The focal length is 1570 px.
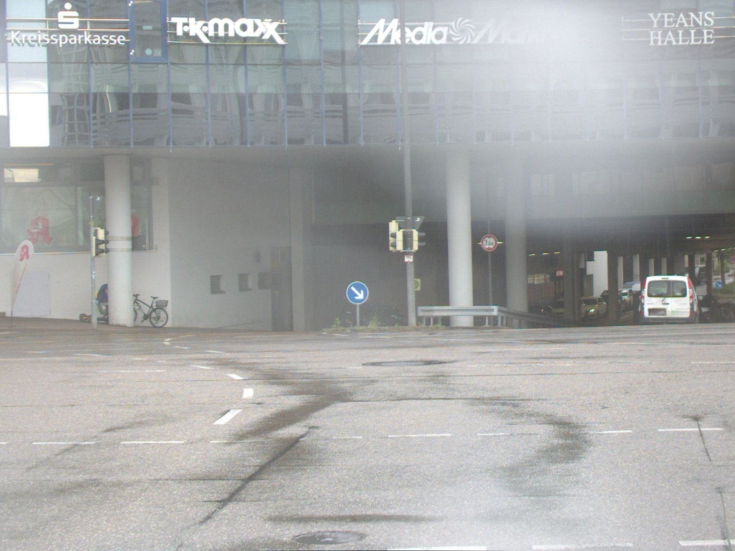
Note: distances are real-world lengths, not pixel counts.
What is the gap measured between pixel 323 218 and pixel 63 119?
18.6 meters

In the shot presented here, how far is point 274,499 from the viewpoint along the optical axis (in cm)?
914

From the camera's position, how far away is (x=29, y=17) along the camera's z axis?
46.2m

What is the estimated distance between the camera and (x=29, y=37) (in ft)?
151

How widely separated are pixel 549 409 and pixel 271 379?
6.03m

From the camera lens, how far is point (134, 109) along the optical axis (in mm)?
47567

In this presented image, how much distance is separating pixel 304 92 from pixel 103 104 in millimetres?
6240

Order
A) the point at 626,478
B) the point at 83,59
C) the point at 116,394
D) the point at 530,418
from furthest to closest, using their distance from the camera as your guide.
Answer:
the point at 83,59 → the point at 116,394 → the point at 530,418 → the point at 626,478

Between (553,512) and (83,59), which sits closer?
(553,512)

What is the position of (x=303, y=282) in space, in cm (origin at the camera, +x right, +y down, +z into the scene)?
(-256, 27, 6297)

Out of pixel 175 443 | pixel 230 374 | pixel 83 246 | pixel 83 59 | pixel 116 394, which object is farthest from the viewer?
pixel 83 246

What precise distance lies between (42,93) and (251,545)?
133 feet

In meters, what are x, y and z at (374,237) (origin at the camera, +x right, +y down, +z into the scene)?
(0.30, -1.75, 71.91)

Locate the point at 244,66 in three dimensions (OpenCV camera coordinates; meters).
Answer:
(-3.78, -6.37, 48.27)

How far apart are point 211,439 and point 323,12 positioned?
3779 cm

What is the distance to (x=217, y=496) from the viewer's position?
9420 millimetres

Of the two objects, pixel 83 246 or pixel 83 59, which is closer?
pixel 83 59

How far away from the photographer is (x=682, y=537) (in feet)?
25.6

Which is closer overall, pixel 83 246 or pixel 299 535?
pixel 299 535

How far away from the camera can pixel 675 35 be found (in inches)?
1951

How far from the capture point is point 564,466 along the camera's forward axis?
10.5m

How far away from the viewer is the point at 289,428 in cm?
1302

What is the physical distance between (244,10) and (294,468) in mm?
40645
